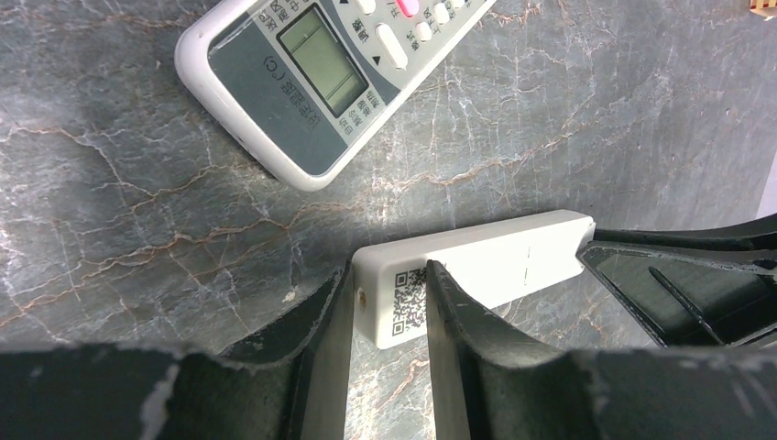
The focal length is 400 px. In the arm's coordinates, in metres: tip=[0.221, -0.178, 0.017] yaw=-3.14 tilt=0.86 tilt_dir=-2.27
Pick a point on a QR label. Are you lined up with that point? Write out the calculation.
QR label: pixel (409, 280)
Going straight down, the gripper lands at: (389, 270)
Gap right in the picture ≈ 0.003 m
Gap up in the picture ≈ -0.002 m
Picture right, in the arm's axes = (cos(yaw), sin(yaw)) = (cos(-3.14), sin(-3.14)) = (-1.000, -0.002)
Picture up, in the arm's axes = (-sin(yaw), cos(yaw)) = (0.002, -1.000)
Move = gap right · picture right + gap up · picture up = 0.003 · (-1.000, -0.002) + (-0.002) · (0.002, -1.000) = (-0.003, 0.002) m
Target = tip + move = (0.221, -0.178) + (-0.003, 0.002) = (0.218, -0.176) m
Distance to move = √((-0.003)² + 0.002²) = 0.004 m
Lined up (within 0.02 m)? 0.004 < 0.02, so yes
